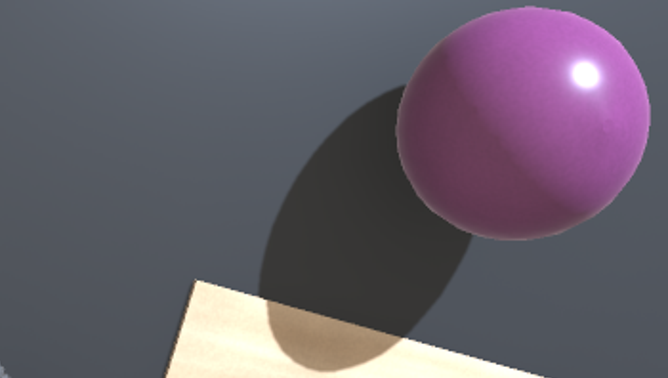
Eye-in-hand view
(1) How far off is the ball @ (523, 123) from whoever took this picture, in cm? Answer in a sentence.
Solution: The z-distance from the camera to the ball @ (523, 123) is 14.2cm.
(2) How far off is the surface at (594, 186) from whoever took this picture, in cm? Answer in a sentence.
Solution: The z-distance from the camera to the surface at (594, 186) is 14.8cm.
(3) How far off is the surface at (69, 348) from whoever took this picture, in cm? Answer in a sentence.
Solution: The z-distance from the camera to the surface at (69, 348) is 14.6cm.
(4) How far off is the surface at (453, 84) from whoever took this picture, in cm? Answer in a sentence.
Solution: The z-distance from the camera to the surface at (453, 84) is 14.8cm.
